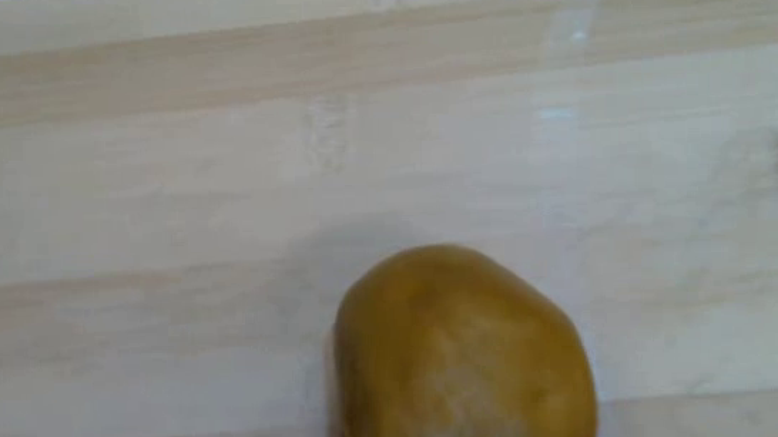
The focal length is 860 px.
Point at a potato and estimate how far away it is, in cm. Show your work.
Location: (465, 424)
Endpoints: (336, 429), (597, 429)
Size in pixels = 597 - 336 = 261 px
Actual size ~ 5.8 cm
Depth = focal length * actual size / size in pixels = 860 * 5.8 / 261 = 19.1 cm
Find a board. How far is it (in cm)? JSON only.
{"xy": [80, 268], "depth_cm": 25.1}
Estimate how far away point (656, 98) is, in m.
0.25
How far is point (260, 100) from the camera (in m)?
0.26
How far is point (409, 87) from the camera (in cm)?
25.4
